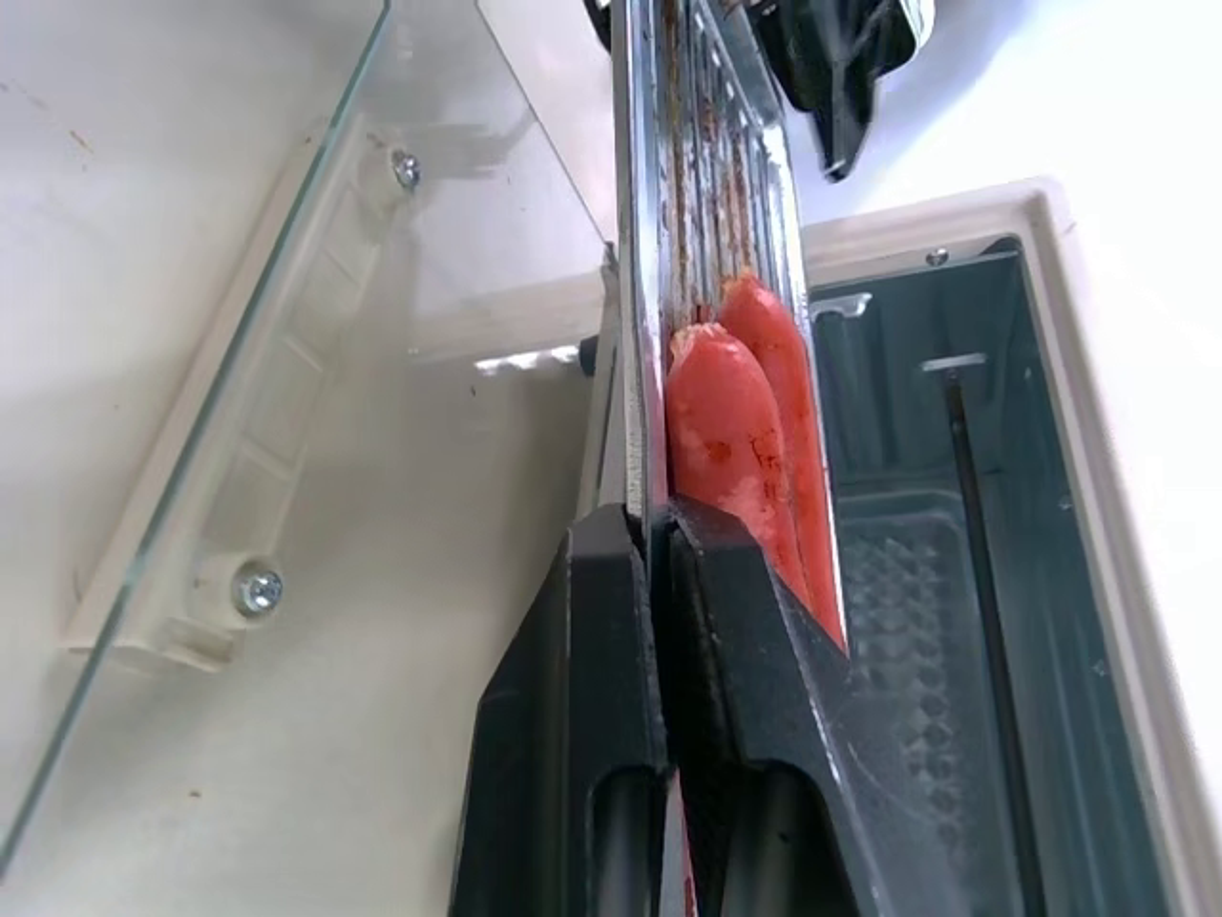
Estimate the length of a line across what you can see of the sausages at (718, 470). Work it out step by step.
Physical size: about 1.6 cm
Edges: (672, 478), (784, 460)
Size in the image = sqrt((784 - 672)^2 + (478 - 460)^2) = 113 px
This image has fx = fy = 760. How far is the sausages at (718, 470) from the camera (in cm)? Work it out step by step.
Distance from the camera = focal length * physical size / size in the image = 760 * 1.6 / 113 = 10.8 cm
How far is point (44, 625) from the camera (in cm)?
14.1
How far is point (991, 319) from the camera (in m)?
0.276
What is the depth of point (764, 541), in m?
0.101
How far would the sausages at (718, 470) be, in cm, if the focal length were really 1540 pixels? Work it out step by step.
Distance from the camera = focal length * physical size / size in the image = 1540 * 1.6 / 113 = 21.8 cm
